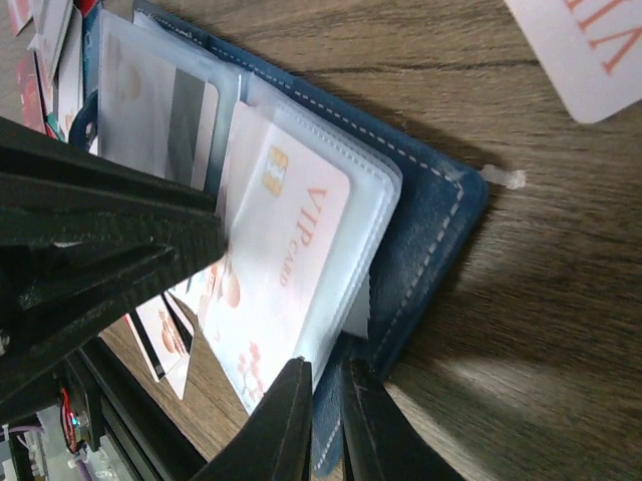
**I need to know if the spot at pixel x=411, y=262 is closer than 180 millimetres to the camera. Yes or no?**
yes

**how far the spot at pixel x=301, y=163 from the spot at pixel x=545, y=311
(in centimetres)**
approx. 6.1 centimetres

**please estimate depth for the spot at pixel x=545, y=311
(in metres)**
approx. 0.071 metres

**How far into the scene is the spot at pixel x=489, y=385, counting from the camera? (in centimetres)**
approx. 8.1 centimetres

